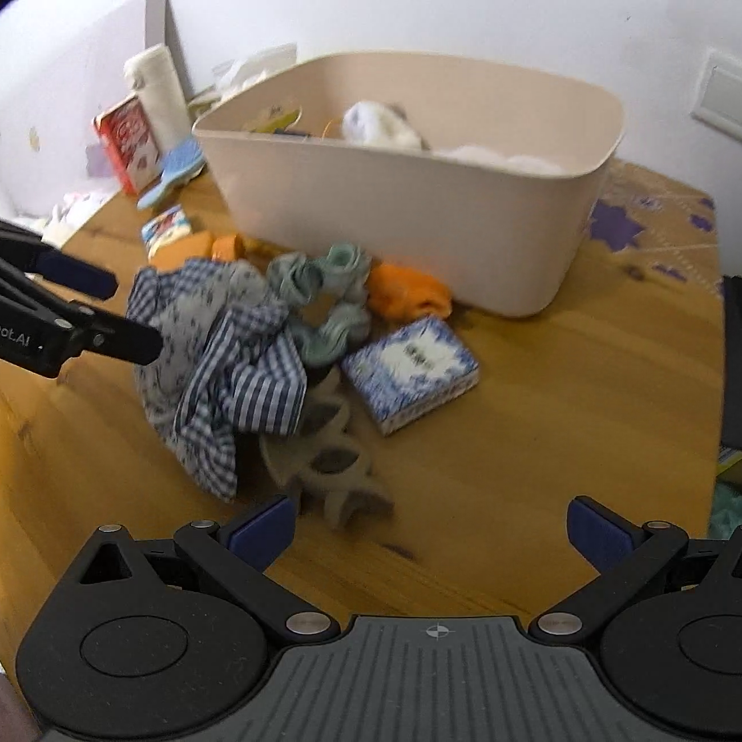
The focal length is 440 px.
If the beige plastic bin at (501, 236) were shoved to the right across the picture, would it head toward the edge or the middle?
The edge.
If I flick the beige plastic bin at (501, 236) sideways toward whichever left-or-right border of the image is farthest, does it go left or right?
Left.
